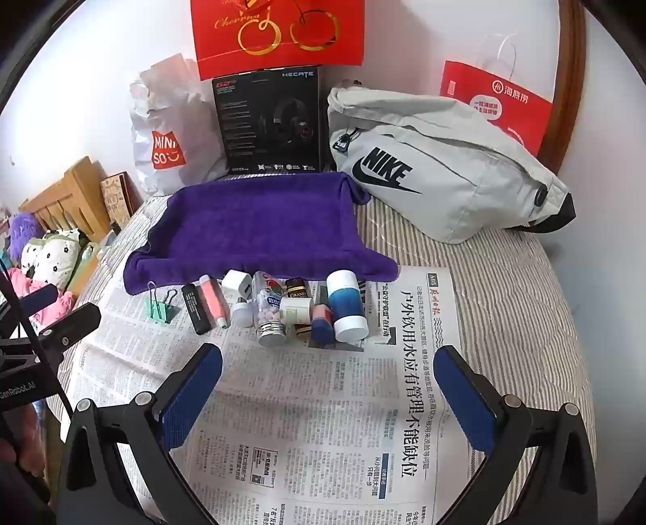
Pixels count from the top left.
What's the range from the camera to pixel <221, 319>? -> The camera is 273mm from pixel <221, 319>.
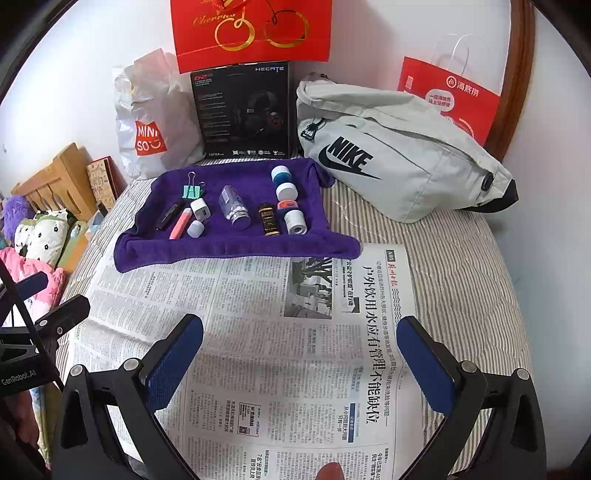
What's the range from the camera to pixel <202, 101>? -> The camera is 382mm from pixel <202, 101>.
